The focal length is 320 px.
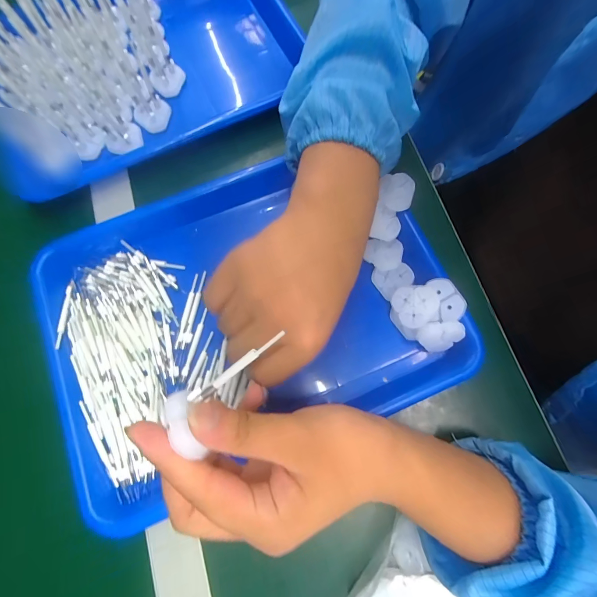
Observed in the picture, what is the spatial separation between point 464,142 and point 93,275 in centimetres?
38.6

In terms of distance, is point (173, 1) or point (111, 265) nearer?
point (111, 265)

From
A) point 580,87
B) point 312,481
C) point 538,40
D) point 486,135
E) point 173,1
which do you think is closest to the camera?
point 312,481

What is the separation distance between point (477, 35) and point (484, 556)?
1.182ft

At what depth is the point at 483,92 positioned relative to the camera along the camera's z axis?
27.7 cm

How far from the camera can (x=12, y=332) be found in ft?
2.69

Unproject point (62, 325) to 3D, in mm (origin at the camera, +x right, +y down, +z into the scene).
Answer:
(-196, 22, 266)

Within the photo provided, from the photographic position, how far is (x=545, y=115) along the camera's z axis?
22.1 cm

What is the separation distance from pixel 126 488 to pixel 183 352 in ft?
0.36

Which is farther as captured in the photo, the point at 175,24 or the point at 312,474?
the point at 175,24

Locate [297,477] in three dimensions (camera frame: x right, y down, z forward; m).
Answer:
(-0.001, 0.092, 0.164)

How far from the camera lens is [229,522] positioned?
15.5cm

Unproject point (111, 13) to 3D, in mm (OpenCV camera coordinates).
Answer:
(-211, -322, 361)

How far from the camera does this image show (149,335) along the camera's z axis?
0.902ft

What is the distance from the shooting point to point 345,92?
21.6 centimetres

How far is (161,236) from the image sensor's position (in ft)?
1.01

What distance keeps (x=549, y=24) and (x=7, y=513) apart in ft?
4.12

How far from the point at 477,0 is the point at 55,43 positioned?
1.354ft

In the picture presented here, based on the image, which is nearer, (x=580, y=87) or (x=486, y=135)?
(x=580, y=87)

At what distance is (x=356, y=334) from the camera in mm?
303

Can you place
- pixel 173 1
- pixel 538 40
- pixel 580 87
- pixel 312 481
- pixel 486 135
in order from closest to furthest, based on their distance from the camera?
pixel 312 481 < pixel 580 87 < pixel 538 40 < pixel 486 135 < pixel 173 1

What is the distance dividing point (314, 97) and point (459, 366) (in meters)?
0.23

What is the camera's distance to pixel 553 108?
0.21m
